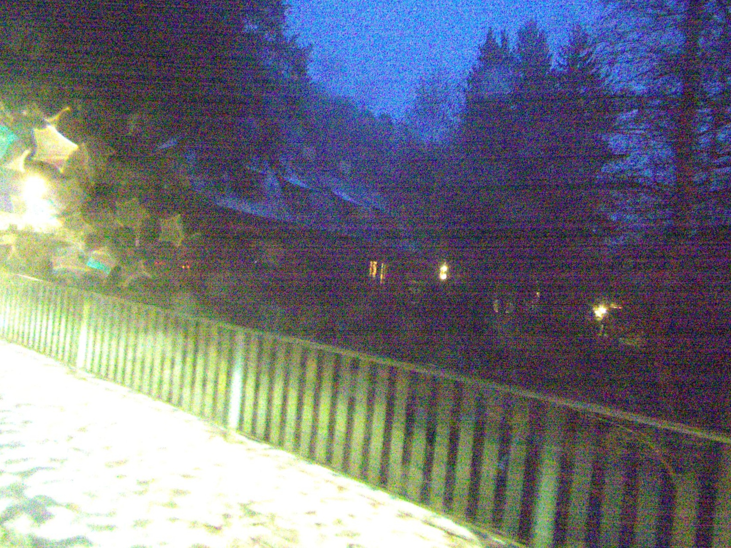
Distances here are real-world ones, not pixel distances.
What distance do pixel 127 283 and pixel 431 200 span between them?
53.5 feet

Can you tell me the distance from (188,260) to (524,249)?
15223 millimetres

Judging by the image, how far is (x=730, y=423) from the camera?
8.03m

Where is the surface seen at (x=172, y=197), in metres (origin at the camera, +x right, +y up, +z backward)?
(-4.12, 1.58, -9.49)

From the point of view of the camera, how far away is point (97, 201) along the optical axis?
1286cm

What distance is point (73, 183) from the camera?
12.4 m

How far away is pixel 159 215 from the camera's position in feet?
29.1

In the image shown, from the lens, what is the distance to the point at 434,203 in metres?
24.5

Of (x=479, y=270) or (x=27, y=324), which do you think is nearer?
(x=27, y=324)

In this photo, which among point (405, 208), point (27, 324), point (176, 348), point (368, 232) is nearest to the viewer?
point (27, 324)

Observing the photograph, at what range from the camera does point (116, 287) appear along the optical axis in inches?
407

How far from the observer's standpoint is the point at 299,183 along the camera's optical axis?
24681 mm

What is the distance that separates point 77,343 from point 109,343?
746 mm

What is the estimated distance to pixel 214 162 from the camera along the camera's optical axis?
10256mm

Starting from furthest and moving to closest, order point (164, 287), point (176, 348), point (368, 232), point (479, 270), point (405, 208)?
point (479, 270)
point (405, 208)
point (368, 232)
point (176, 348)
point (164, 287)

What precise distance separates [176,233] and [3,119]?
313 inches

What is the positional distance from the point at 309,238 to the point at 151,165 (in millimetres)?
4289

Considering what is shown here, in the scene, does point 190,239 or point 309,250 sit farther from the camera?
point 190,239

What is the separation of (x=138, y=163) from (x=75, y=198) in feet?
11.0

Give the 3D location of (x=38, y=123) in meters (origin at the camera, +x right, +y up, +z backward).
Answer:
(-7.30, 3.23, -9.86)

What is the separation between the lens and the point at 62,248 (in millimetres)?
9501

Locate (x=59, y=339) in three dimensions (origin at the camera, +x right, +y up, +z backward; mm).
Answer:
(-6662, -1375, -9505)
